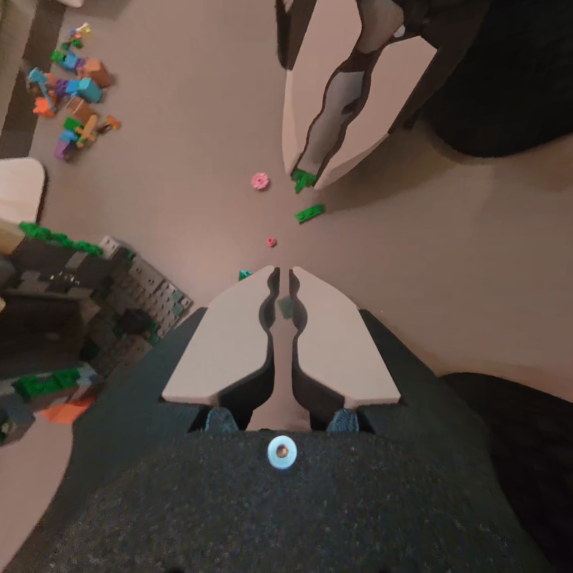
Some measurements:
How far is the flat green plate at [310, 213] from me, looking through this camera?
Answer:
20.0 cm
Please report the distance between the lens and the spot at [500, 315].
Answer:
17.0 cm
Give the depth of the spot at [415, 167] relative to the camera.
Answer:
19.7 cm
Is the spot at [254, 259] nearer to the camera than the spot at [304, 30], or the other way round?
Answer:
the spot at [304, 30]
